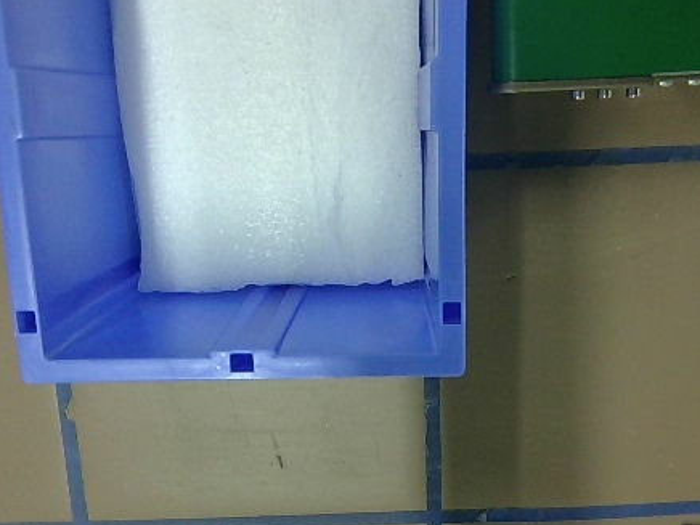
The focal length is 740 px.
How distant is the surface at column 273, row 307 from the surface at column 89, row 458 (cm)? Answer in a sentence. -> The distance separating the surface at column 89, row 458 and the surface at column 273, row 307 is roughly 19.4cm.
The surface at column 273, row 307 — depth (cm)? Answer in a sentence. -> From the lens, the surface at column 273, row 307 is about 41.4cm away.
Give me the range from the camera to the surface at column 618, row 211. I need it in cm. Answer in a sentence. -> The surface at column 618, row 211 has a depth from the camera of 45.7cm.
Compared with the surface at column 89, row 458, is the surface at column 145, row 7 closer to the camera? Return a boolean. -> true
